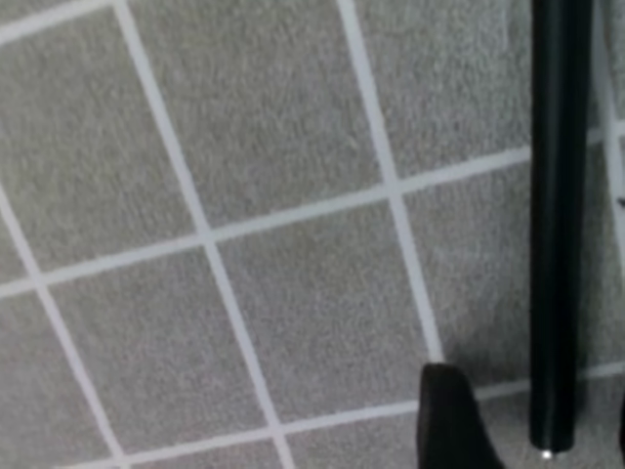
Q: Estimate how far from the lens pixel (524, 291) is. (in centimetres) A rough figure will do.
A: Approximately 12 centimetres.
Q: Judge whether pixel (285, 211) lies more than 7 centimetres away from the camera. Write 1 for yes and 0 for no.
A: 1
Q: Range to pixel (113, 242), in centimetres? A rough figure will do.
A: Pixel (113, 242) sits about 13 centimetres away.
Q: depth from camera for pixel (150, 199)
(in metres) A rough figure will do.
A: I'd say 0.12 metres.
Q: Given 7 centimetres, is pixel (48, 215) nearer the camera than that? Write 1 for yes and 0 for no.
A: 0
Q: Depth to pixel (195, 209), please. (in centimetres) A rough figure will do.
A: Pixel (195, 209) sits about 12 centimetres away.
